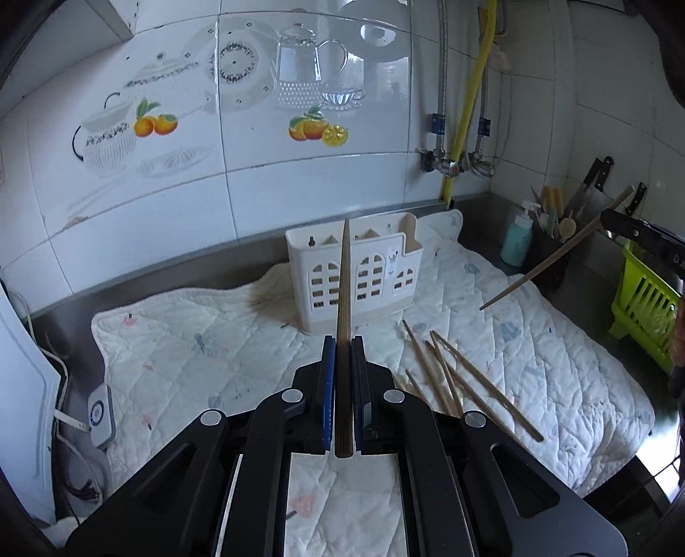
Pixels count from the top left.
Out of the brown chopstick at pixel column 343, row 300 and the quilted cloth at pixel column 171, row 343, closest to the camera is the brown chopstick.
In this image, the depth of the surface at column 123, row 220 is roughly 27.8 cm.
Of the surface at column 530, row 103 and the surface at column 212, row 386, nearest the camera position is the surface at column 212, row 386.
